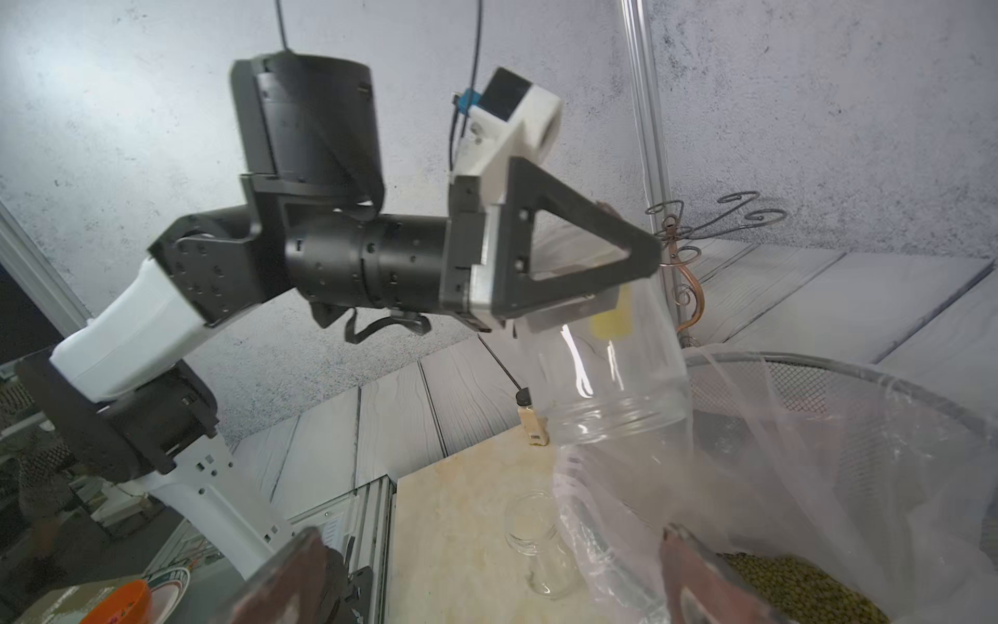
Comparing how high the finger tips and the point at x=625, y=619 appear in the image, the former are higher.
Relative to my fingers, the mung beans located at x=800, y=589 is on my right.
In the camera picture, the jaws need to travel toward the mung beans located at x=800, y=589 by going down.
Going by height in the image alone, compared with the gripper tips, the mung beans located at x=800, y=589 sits lower.
